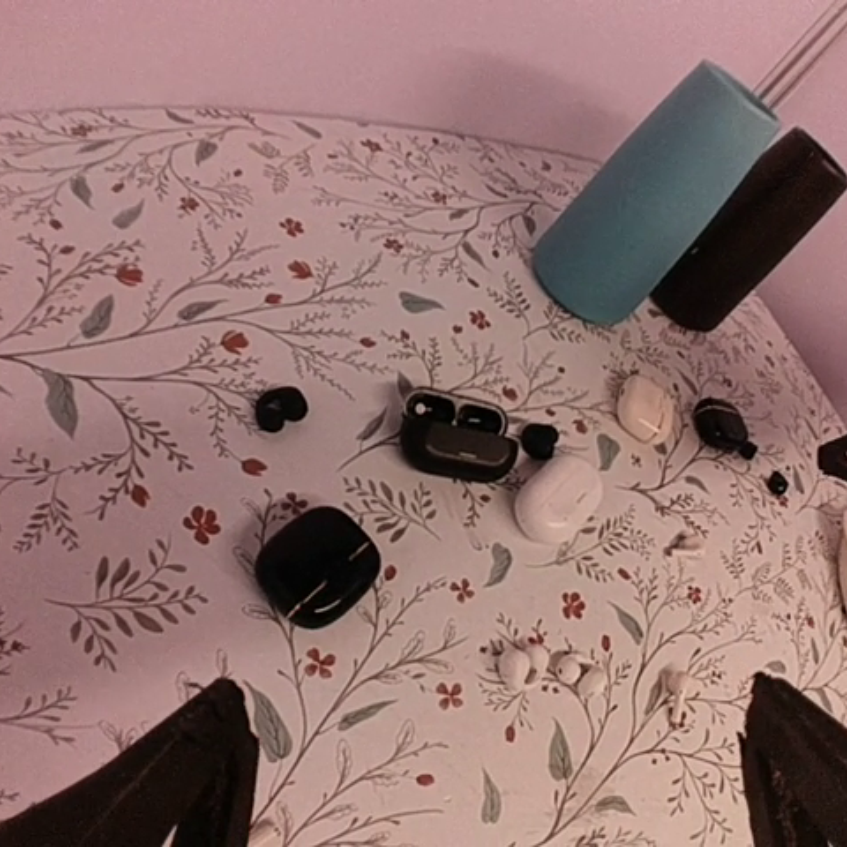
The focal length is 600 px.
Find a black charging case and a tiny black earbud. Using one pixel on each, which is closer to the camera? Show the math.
Black charging case: pixel (320, 563), depth ≈ 23.7 cm
Tiny black earbud: pixel (540, 436), depth ≈ 36.5 cm
Compare the depths: 23.7 < 36.5
Closer to the camera: black charging case
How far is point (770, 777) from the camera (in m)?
0.084
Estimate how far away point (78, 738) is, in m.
0.166
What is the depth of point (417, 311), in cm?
38.5
